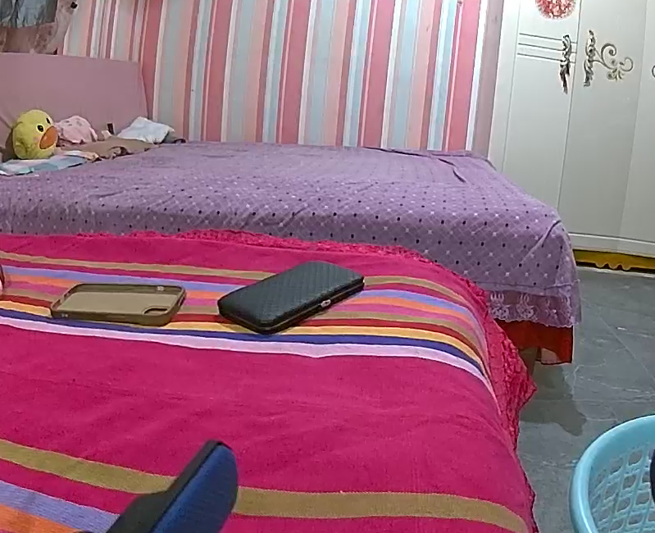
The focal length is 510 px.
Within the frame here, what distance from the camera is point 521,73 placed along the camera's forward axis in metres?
2.266

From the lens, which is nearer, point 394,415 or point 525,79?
point 394,415

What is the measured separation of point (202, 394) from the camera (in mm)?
360

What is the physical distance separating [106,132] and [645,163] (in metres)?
3.011

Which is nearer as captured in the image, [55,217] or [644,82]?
[55,217]

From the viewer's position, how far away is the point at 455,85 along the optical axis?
9.556 ft

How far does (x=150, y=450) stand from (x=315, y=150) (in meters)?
2.372

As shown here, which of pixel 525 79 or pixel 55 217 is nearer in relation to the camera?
pixel 55 217

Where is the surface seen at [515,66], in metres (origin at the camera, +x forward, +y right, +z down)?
(2.262, 0.891, -1.019)

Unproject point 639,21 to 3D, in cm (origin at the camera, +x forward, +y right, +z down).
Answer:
(206.9, 155.3, -134.3)

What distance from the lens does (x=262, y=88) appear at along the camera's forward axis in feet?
10.169

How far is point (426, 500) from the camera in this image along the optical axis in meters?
0.253

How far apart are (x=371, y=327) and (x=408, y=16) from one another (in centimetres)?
288.0

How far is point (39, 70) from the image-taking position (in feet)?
6.950

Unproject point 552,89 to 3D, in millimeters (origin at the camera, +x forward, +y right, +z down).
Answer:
(2259, 1094, -914)

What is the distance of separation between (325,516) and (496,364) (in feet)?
1.149

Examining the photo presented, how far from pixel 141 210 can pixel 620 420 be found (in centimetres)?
137.8

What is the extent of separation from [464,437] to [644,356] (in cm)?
153.8

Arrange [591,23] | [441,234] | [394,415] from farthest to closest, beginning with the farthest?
1. [591,23]
2. [441,234]
3. [394,415]

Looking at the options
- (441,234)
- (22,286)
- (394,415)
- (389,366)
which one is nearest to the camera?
(394,415)

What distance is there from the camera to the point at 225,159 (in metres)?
2.040

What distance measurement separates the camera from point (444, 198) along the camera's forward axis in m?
1.255

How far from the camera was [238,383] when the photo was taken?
37.8 cm
